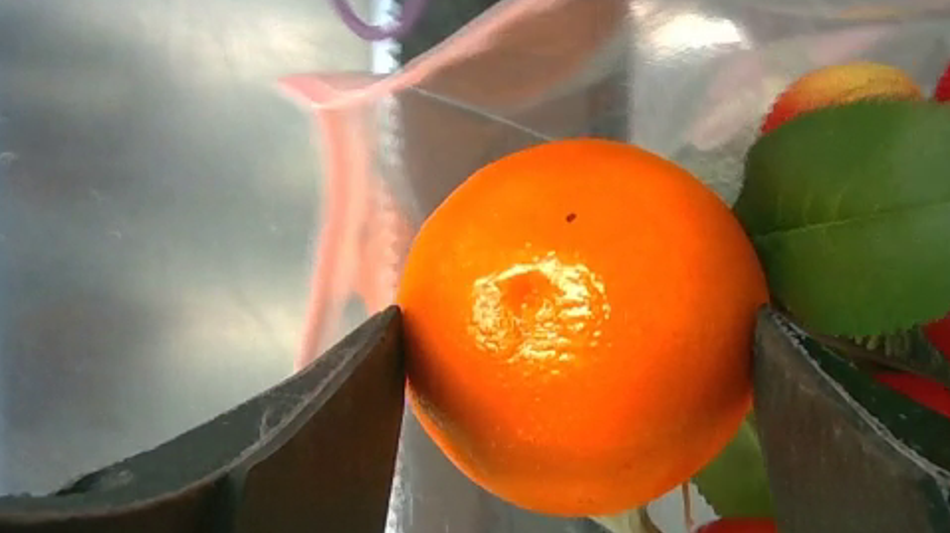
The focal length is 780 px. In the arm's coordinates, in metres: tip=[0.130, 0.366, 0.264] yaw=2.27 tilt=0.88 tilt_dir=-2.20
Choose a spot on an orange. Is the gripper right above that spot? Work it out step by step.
Orange: at (584, 292)
Spot straight below the gripper: (581, 333)
Offset right in the image ≈ 0.008 m
Offset up in the image ≈ 0.011 m
Image right, in the arm's axes = (cos(yaw), sin(yaw)) = (cos(2.27), sin(2.27)) = (-0.644, 0.765)
Image up, in the arm's axes = (-sin(yaw), cos(yaw)) = (-0.765, -0.644)
Move = offset right × image right + offset up × image up = 0.008 × (-0.644, 0.765) + 0.011 × (-0.765, -0.644) = (-0.014, -0.001) m
Goal = tip + move = (0.130, 0.366) + (-0.014, -0.001) = (0.116, 0.365) m
Distance to move = √((-0.014)² + (-0.001)²) = 0.014 m
Lined up (within 0.02 m)? 0.014 < 0.02, so yes
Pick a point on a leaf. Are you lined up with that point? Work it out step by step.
Leaf: at (887, 213)
Spot straight below the gripper: (581, 333)
Offset right in the image ≈ 0.055 m
Offset up in the image ≈ 0.023 m
Image right, in the arm's axes = (cos(yaw), sin(yaw)) = (cos(2.27), sin(2.27)) = (-0.644, 0.765)
Image up, in the arm's axes = (-sin(yaw), cos(yaw)) = (-0.765, -0.644)
Move = offset right × image right + offset up × image up = 0.055 × (-0.644, 0.765) + 0.023 × (-0.765, -0.644) = (-0.053, 0.027) m
Goal = tip + move = (0.130, 0.366) + (-0.053, 0.027) = (0.077, 0.393) m
Distance to move = √((-0.053)² + 0.027²) = 0.059 m
Lined up (within 0.02 m)? 0.059 ≥ 0.02, so no
